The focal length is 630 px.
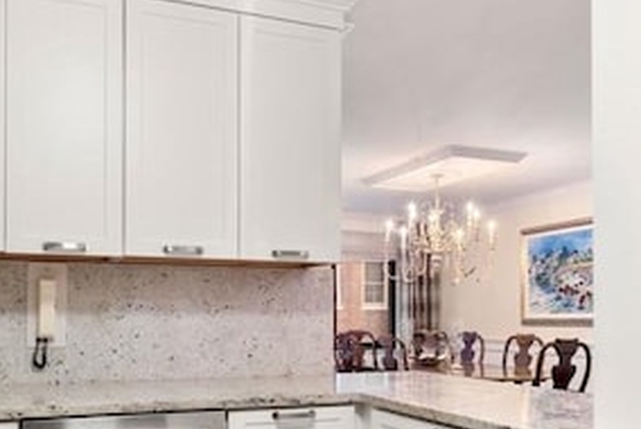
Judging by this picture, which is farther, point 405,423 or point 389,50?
point 389,50

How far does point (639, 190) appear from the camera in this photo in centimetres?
126

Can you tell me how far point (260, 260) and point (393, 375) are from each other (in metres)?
0.80

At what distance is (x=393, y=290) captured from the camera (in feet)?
30.3

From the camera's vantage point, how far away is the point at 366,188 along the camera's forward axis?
266 inches

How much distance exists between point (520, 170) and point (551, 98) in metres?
2.08

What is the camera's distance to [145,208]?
2.19 meters

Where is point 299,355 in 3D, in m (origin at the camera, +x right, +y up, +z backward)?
(-0.10, -0.61, -2.66)

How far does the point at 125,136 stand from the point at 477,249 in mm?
6438

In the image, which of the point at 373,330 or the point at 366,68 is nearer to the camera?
the point at 366,68

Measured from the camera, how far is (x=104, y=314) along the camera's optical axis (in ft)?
7.59

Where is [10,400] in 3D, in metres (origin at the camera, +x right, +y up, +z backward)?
(-0.94, -0.56, -1.76)

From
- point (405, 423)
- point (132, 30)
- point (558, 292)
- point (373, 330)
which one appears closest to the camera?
point (405, 423)

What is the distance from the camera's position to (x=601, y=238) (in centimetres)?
134

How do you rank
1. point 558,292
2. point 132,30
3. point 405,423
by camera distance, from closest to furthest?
point 405,423
point 132,30
point 558,292

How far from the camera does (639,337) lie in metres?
1.23

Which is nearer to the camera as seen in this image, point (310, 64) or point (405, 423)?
point (405, 423)

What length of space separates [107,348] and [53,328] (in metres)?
0.22

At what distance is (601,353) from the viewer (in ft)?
4.29

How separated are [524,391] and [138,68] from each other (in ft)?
5.66

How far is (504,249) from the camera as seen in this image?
7828 millimetres

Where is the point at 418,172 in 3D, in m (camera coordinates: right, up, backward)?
(0.80, 0.32, -5.63)

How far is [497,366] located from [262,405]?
607cm
